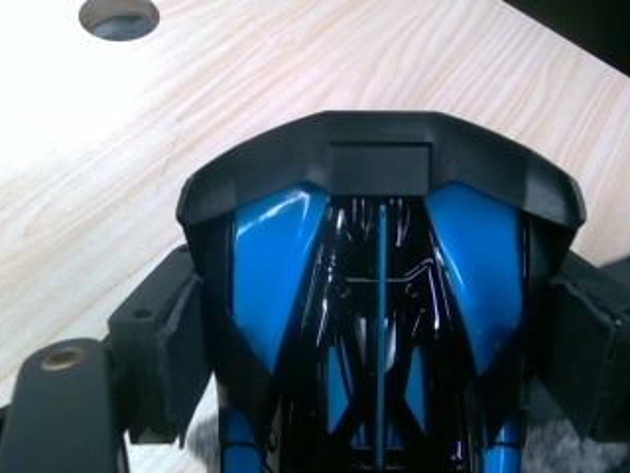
- camera-to-point at (x=516, y=245) distance: 7.1 centimeters
- depth order the blue-black toy car at (x=378, y=296) vs the point at (x=512, y=121) - farther: the point at (x=512, y=121)
- measured depth of the point at (x=455, y=233): 7.1 centimeters
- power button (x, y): not visible
